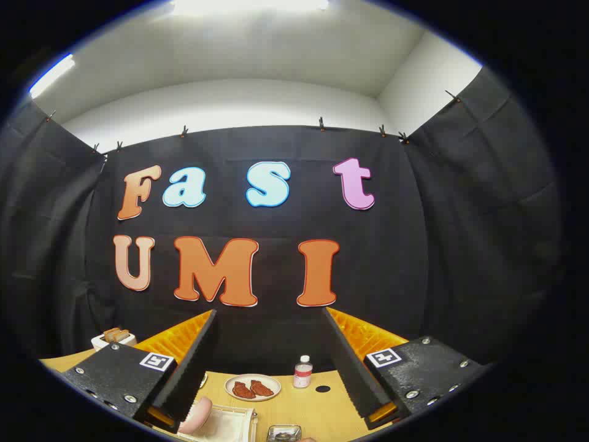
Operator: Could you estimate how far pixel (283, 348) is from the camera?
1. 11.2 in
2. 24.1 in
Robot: 2
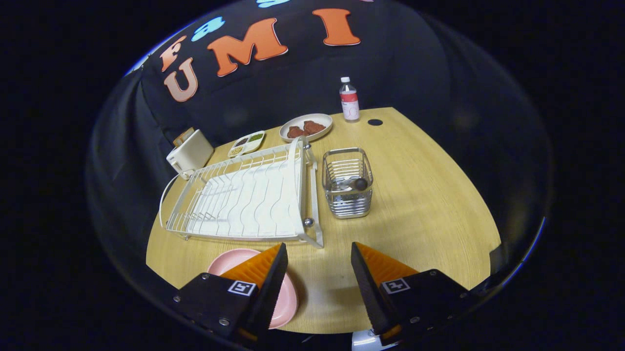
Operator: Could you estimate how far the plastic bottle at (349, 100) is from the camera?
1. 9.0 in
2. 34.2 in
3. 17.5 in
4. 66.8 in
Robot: 3
